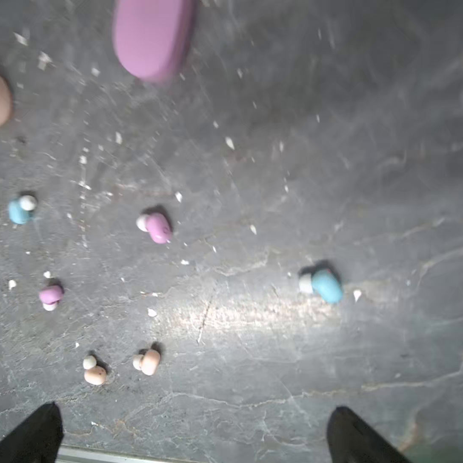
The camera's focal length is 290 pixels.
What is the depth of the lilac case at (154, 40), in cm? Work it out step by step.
Physical span: about 4.5 cm
Edge pixels: (113, 40), (187, 40)
Span in pixels = 187 - 113 = 74 px
Depth = focal length * physical span / span in pixels = 290 * 4.5 / 74 = 17.6 cm
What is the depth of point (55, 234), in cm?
26.0
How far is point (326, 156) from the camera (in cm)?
17.6
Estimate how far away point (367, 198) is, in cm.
17.5
